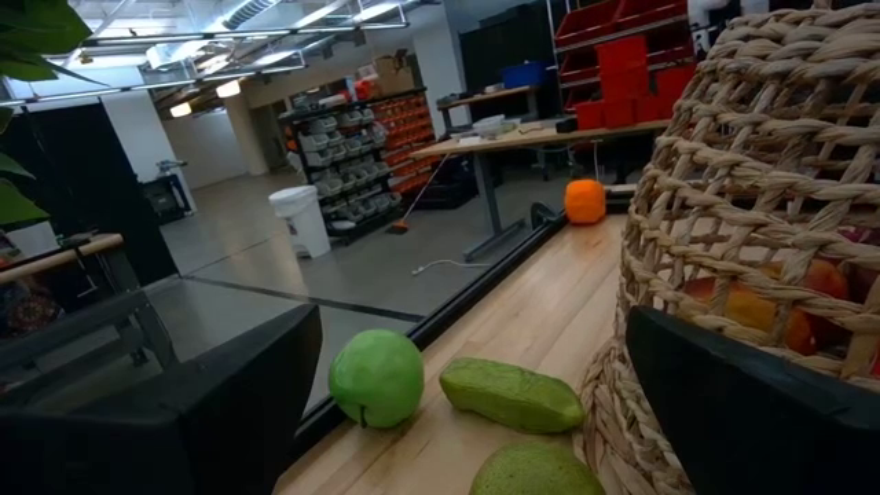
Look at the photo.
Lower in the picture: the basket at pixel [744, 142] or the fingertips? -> the fingertips
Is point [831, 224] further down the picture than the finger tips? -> no
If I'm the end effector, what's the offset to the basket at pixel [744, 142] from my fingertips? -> 4.4 inches to the right, 1.4 inches up, 3.5 inches forward
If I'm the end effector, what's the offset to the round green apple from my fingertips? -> 2.5 inches to the left, 6.1 inches down, 8.1 inches forward
